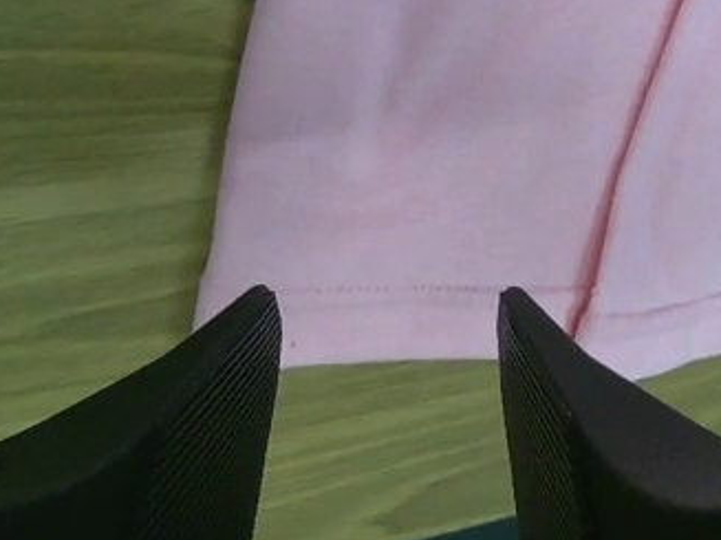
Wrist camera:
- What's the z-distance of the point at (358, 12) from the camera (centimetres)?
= 17.1
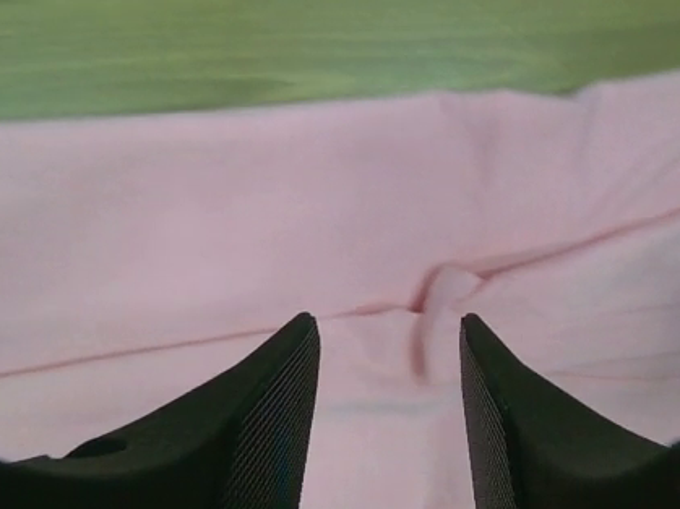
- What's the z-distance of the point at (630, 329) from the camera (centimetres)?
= 31.2
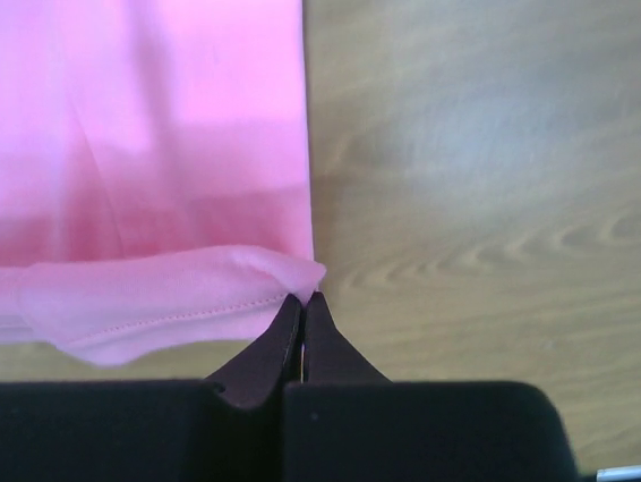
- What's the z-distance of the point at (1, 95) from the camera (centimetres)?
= 19.4
